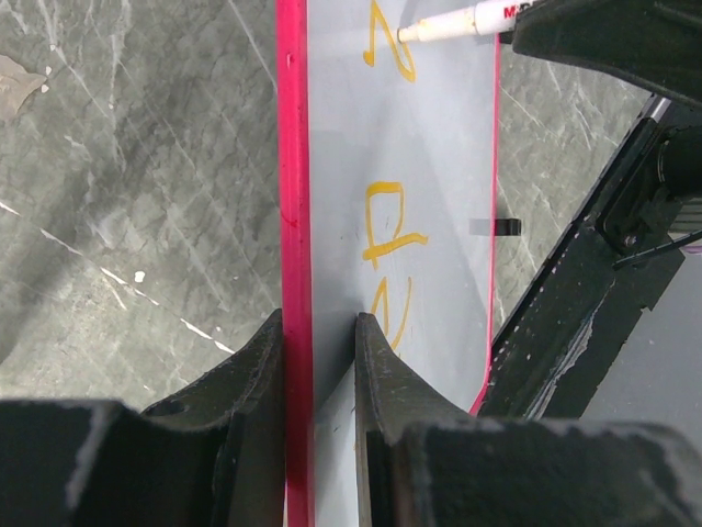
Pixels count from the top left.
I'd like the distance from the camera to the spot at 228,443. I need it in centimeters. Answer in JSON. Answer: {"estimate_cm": 6.7}
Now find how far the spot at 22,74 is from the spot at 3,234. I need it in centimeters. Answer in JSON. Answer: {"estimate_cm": 9.2}
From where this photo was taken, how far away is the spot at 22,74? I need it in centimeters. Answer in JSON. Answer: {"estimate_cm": 26.5}
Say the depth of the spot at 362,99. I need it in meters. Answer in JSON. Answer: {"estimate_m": 0.144}
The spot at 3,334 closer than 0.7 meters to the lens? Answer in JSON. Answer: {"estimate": true}
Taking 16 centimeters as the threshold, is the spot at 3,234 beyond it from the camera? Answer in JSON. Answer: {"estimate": true}
